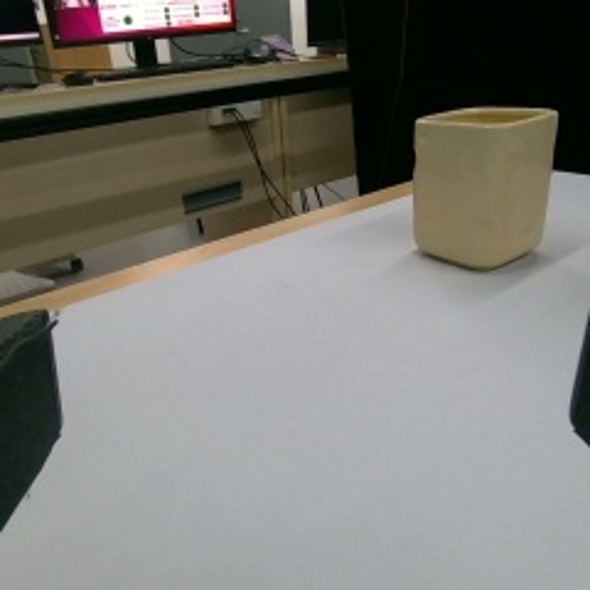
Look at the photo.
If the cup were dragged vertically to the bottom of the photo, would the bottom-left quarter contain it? no
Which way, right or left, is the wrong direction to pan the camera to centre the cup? left
